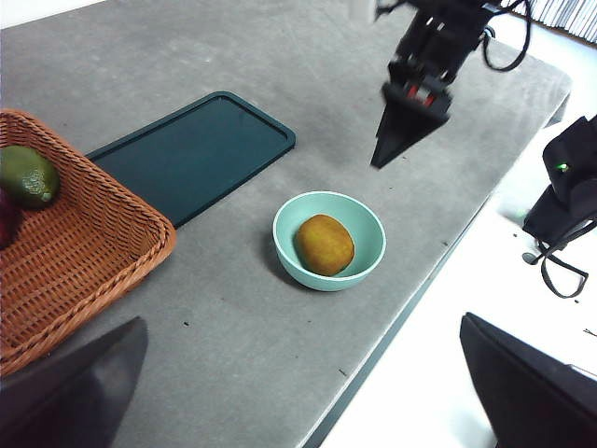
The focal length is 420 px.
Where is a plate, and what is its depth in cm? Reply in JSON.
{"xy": [190, 155], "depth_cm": 56.5}
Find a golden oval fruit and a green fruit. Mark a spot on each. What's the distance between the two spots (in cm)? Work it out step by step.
Golden oval fruit: pixel (324, 244), depth ≈ 44.7 cm
Green fruit: pixel (29, 176), depth ≈ 43.1 cm
Difference in the image plane ≈ 30.7 cm
Depth difference = 44.7 − 43.1 = 1.6 cm
Straight-line distance = √(difference in the image plane² + depth difference²) = √(30.7² + 1.6²) = 30.7 cm
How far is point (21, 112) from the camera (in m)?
0.485
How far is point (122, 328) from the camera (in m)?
0.112
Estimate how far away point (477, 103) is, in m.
0.754
